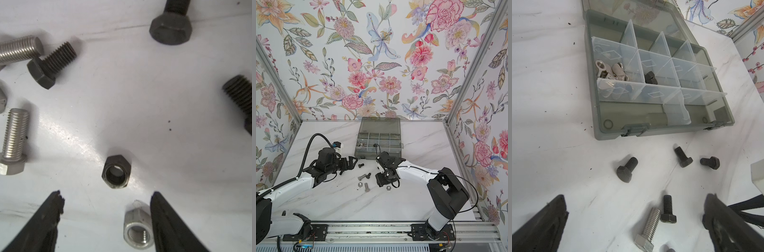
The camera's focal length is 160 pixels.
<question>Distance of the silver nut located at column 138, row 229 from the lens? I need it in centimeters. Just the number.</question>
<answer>13</answer>
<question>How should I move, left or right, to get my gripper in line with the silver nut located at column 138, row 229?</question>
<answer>right</answer>
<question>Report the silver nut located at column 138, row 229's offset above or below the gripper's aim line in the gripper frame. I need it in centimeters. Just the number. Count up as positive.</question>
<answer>-5</answer>
